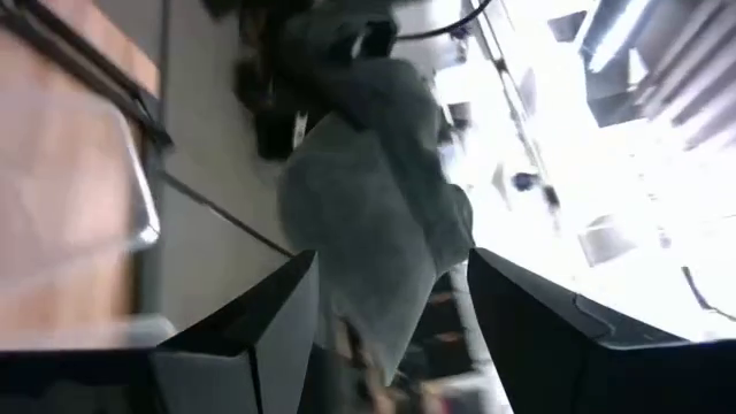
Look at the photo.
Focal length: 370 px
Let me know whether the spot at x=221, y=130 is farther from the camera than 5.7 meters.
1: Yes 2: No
2
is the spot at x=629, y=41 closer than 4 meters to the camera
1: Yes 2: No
1
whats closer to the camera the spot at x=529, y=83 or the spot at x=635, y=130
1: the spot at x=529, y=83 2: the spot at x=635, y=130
2
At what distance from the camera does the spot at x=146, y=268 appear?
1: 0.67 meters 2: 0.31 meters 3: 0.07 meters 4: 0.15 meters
1
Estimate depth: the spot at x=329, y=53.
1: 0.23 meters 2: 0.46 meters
1
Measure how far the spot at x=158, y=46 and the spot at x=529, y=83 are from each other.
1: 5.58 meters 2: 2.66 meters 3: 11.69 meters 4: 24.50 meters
2
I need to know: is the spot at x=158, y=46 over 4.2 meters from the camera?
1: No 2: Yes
1
